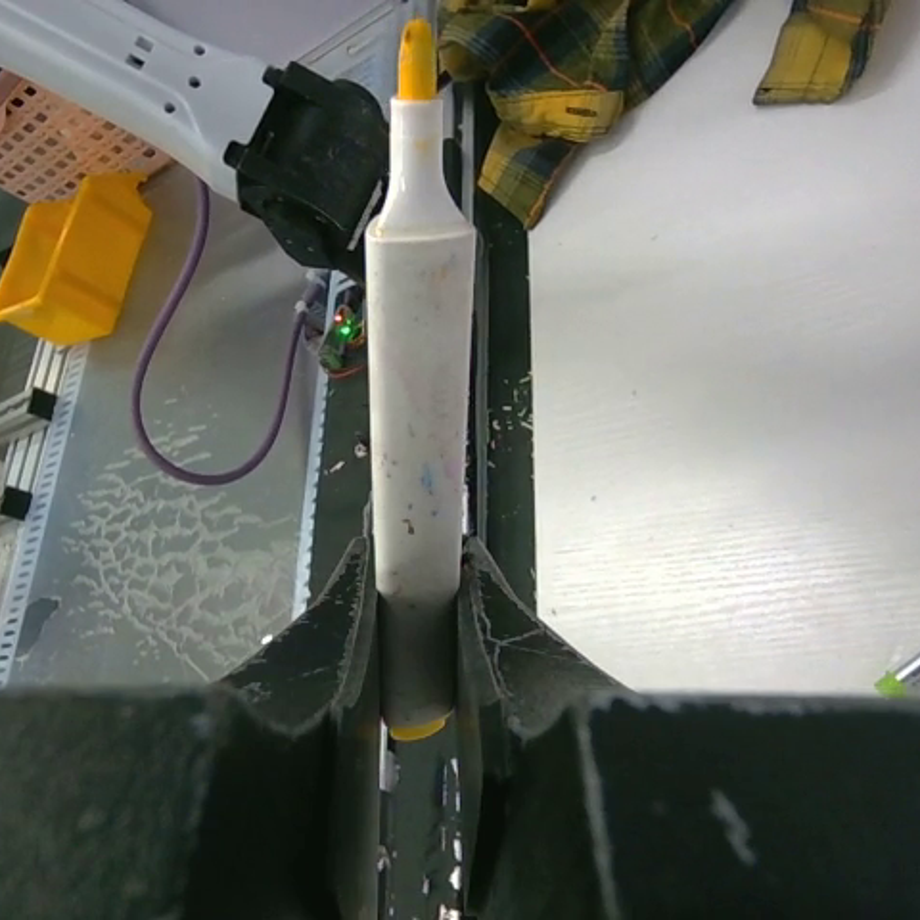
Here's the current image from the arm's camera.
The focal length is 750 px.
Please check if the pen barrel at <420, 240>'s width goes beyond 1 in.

No

